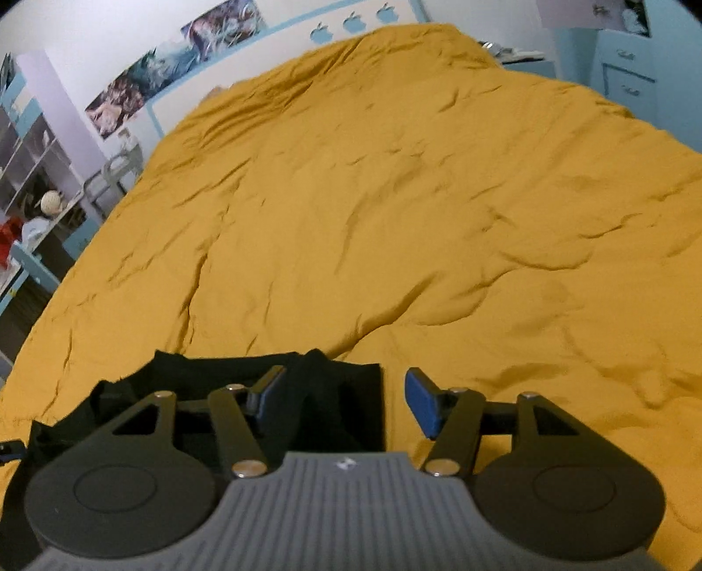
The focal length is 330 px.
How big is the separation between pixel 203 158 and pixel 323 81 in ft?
2.075

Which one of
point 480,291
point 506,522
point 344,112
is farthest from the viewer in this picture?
point 344,112

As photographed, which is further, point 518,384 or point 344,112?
point 344,112

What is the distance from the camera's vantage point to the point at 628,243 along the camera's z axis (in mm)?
188

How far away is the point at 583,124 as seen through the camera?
13.24 inches

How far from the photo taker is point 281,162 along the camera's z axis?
2.258 feet

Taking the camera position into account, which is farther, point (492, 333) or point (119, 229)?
point (119, 229)

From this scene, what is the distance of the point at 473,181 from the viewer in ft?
1.112

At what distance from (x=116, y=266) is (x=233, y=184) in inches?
14.93

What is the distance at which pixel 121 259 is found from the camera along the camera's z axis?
715 mm

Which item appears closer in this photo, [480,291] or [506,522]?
[506,522]

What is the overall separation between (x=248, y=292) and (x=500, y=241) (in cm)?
27.3

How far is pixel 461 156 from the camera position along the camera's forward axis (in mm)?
395

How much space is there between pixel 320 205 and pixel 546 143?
0.322 meters

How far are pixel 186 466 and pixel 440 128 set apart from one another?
582mm

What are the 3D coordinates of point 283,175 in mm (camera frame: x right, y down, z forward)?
(-132, -242, 616)

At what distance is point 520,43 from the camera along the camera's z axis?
4.212 feet

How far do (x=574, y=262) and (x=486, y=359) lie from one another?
4.29 inches

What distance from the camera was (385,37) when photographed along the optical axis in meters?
1.184

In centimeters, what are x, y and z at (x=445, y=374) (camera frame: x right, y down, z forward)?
(6.2, 5.1, 19.9)

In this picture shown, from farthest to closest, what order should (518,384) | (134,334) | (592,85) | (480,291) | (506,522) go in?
(592,85) → (134,334) → (480,291) → (518,384) → (506,522)

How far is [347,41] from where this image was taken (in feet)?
4.116

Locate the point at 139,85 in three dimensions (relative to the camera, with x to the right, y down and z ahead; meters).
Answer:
(-1.348, -1.350, 1.449)
